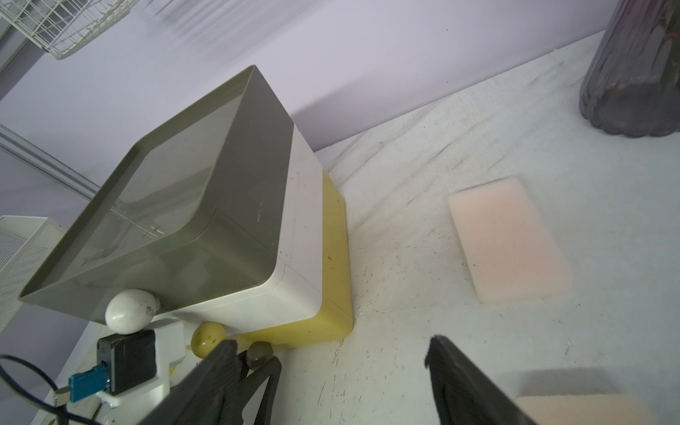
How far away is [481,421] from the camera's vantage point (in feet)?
0.22

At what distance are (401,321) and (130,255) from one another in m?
0.24

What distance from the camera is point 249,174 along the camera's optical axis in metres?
0.18

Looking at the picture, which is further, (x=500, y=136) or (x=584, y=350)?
(x=500, y=136)

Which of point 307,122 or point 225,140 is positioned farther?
point 307,122

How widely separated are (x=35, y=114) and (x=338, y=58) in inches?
25.15

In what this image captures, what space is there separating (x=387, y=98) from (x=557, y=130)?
0.833ft

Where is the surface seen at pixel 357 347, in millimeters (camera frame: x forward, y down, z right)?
(274, 134, 18)

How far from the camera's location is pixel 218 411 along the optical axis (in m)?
0.08

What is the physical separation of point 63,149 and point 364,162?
70.6cm

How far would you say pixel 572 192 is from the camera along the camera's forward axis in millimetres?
266

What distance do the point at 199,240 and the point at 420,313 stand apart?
221mm

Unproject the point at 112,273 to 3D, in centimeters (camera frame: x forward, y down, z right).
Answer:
(16.1, 3.7, -14.9)

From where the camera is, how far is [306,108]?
47.9 cm

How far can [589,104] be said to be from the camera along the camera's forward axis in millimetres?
283

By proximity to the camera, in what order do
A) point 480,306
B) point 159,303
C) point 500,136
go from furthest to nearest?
point 500,136
point 480,306
point 159,303

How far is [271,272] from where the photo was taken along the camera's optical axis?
0.18 meters

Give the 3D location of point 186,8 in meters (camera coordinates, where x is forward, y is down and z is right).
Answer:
(0.364, -0.286, -0.231)

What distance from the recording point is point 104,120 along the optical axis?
50.6 cm

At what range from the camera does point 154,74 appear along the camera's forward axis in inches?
17.17

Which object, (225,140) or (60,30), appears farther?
(60,30)

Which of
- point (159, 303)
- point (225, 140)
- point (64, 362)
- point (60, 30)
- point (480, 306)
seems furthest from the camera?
point (64, 362)

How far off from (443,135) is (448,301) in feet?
0.77
